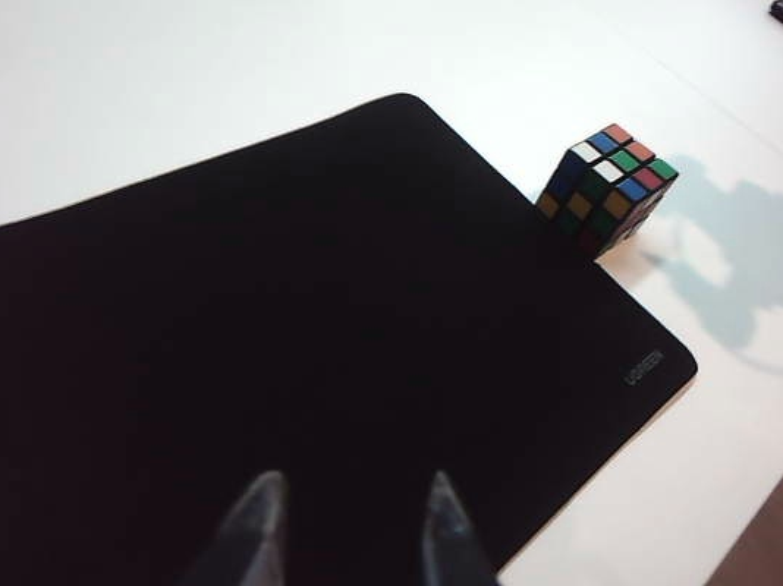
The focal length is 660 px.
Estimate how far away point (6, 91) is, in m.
0.41
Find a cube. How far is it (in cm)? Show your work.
Pixel: (607, 183)
Edge pixels: (567, 235), (639, 142)
Span in pixels = √((639 − 567)² + (235 − 142)²) = 118 px
Real span ≈ 7.8 cm
Distance from the camera = focal length × real span / span in pixels = 660 × 7.8 / 118 = 43.6 cm
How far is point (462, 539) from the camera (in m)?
0.08
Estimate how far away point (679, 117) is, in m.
0.59
